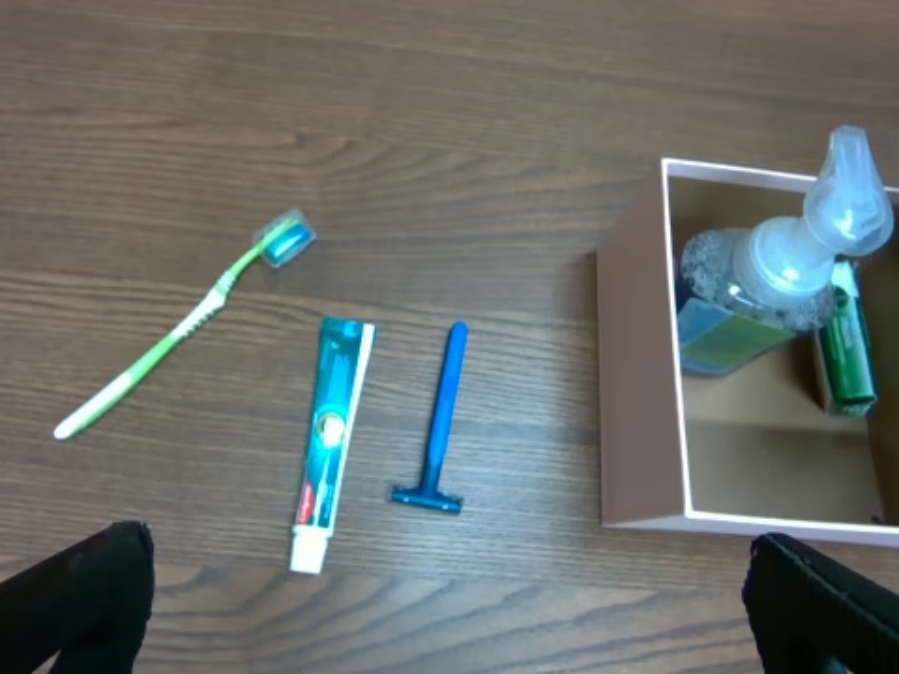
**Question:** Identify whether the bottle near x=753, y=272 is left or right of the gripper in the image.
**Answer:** right

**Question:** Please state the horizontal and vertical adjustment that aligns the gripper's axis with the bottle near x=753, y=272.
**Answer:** right by 14.3 cm, down by 2.6 cm

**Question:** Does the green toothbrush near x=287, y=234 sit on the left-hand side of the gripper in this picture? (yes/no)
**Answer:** yes

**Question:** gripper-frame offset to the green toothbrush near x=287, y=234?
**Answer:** left by 10.4 cm, down by 3.7 cm, forward by 30.0 cm

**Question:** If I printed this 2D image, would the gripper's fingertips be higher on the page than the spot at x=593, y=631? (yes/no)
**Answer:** yes

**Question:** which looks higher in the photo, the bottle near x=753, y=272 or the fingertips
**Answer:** the bottle near x=753, y=272

